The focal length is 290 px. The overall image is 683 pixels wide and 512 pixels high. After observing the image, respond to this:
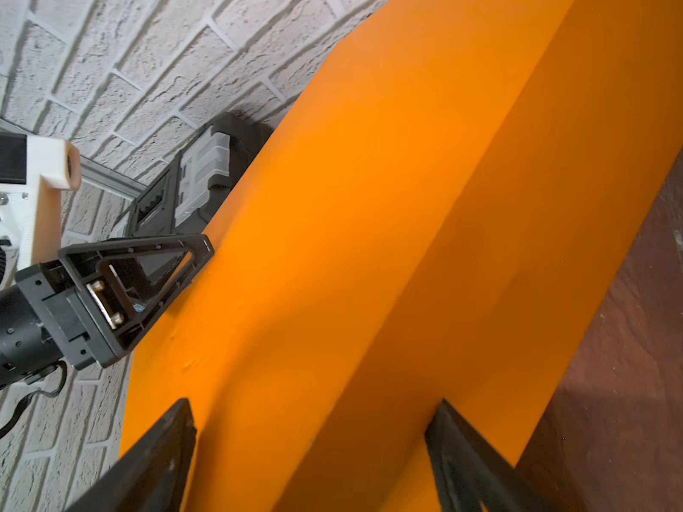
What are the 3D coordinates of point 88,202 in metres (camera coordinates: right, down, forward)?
(-0.568, -0.112, 0.590)

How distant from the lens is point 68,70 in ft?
1.285

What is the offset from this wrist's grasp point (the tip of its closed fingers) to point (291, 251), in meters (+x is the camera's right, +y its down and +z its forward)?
(-0.014, -0.051, 0.030)

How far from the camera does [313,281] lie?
0.341 ft

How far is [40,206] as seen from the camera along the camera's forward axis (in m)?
0.185

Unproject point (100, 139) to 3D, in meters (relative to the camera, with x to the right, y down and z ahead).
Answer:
(-0.480, -0.217, 0.525)

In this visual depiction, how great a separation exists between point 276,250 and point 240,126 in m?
0.365

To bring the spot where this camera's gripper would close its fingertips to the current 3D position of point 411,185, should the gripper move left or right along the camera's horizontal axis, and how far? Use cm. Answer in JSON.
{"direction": "right", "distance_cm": 3.1}

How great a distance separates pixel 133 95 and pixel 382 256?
1.818ft

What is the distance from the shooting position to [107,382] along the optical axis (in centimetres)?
57.5

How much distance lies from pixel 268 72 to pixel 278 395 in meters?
0.439

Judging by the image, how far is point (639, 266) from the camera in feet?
0.848

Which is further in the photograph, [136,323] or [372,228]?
[136,323]

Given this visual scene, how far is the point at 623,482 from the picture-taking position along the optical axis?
23.1 centimetres

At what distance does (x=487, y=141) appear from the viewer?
8.4 centimetres

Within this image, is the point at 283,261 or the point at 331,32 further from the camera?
the point at 331,32

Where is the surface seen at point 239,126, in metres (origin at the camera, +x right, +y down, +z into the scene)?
(-0.158, -0.186, 0.426)

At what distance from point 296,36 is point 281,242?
34.3 cm

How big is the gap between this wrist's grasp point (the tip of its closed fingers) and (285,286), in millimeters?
46

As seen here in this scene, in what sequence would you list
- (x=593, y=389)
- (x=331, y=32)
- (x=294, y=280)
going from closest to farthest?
1. (x=294, y=280)
2. (x=593, y=389)
3. (x=331, y=32)

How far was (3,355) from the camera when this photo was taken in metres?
0.163

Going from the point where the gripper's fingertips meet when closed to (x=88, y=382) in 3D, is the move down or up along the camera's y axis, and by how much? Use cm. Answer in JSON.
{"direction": "down", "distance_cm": 19.5}

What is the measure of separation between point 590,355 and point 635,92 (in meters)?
0.221

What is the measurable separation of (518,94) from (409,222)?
0.045m

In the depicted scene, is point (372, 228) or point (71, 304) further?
point (71, 304)

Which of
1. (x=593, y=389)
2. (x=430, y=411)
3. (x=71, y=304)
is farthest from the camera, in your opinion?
(x=593, y=389)

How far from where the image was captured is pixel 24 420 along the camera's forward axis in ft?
1.531
